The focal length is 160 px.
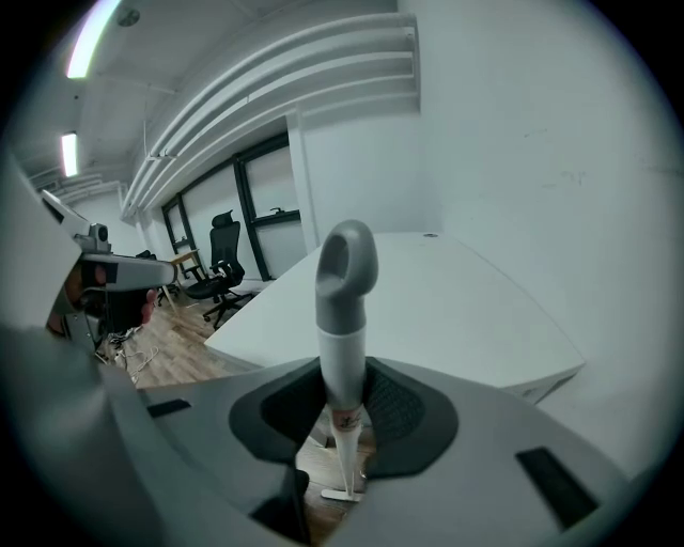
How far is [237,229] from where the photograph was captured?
157.4cm

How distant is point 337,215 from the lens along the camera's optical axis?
1.35m

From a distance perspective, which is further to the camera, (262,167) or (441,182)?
(262,167)

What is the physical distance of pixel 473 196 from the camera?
0.42m

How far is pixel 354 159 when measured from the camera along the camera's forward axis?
1.10 meters

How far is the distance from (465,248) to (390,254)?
284mm

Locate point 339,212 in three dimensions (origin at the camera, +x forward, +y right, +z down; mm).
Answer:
(1331, -47, -570)

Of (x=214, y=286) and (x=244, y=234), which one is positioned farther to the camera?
(x=244, y=234)

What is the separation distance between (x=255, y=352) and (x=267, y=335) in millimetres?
35

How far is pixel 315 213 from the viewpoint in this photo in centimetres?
138.4

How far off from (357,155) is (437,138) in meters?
0.64

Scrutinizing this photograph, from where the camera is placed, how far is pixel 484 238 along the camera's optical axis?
39.6 centimetres

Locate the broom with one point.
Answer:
(345, 311)

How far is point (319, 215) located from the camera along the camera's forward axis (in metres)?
1.39

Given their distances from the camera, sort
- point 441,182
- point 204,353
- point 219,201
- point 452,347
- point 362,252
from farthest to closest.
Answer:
point 219,201, point 204,353, point 441,182, point 452,347, point 362,252

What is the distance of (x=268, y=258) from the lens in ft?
6.90

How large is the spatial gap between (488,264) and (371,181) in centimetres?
108.6

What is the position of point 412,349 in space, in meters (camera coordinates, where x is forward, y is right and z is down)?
(0.192, 0.087, 0.093)
